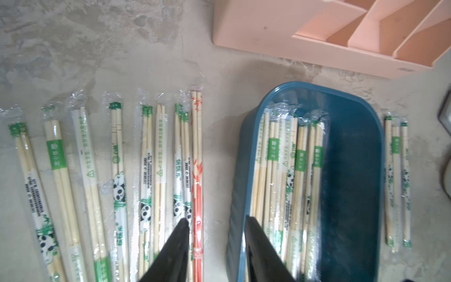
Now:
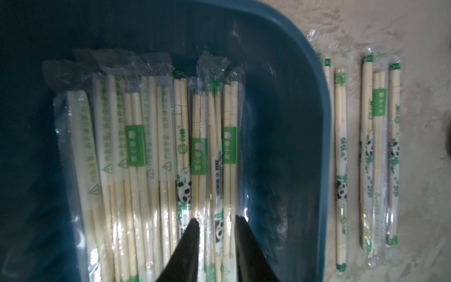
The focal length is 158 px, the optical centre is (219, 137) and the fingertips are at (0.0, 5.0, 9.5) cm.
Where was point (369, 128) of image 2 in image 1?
[390, 160]
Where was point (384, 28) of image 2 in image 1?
[396, 101]
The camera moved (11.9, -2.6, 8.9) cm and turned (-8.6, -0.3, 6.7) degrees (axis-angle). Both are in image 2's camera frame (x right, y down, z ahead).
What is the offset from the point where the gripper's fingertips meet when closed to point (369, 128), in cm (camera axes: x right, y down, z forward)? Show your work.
Match in image 1: (390, 160)
Lens distortion: small
With the camera's turn undone = (390, 160) rotated by (8.6, 0.3, -6.7) degrees = (392, 116)
Parallax in x = 392 - 369 = 23 px
Pixels from centre = 392 - 219 = 173 px
Depth = (focal length * move right - pixels from centre * move ahead) / parallax = (158 * 11.9 - 173 * 8.9) / 23 = (1880.2 - 1539.7) / 23 = 340.5 / 23 = 14.8 cm
Right of the camera: about 14.1 cm
Down from the camera: about -0.7 cm
Offset = (right, down, depth) - fingertips = (14.1, -0.7, 14.8) - (0.0, 5.0, 9.5) = (14.1, -5.7, 5.3) cm
Would the fingertips close on that exact spot? no
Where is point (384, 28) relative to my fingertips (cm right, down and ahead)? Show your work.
Match in image 1: (396, 101)
Lens distortion: small, but non-square pixels can throw off triangulation
Depth by eye: about 14.7 cm
Right of the camera: about 15.4 cm
Down from the camera: about -9.5 cm
Offset = (right, down, depth) - fingertips = (15.4, -9.5, 14.7) - (0.0, 5.0, 9.5) = (15.4, -14.5, 5.2) cm
Would the fingertips close on that exact spot? no
